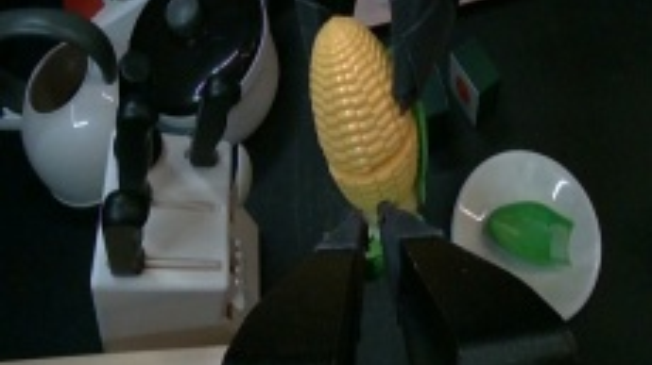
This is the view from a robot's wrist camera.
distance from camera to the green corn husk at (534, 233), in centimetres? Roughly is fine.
Around 30 cm
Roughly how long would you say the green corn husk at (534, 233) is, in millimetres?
Around 57 mm
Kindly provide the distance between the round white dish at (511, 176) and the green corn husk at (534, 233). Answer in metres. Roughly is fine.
Around 0.04 m
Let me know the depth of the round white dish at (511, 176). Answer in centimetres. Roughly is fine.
Around 33 cm
